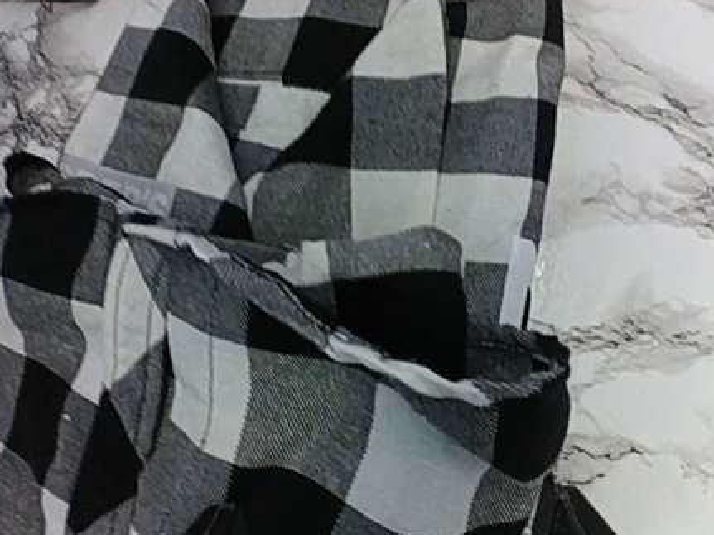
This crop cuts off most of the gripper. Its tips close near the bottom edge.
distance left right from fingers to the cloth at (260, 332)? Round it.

3 cm to the left

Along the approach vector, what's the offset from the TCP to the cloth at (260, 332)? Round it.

Approximately 7 cm

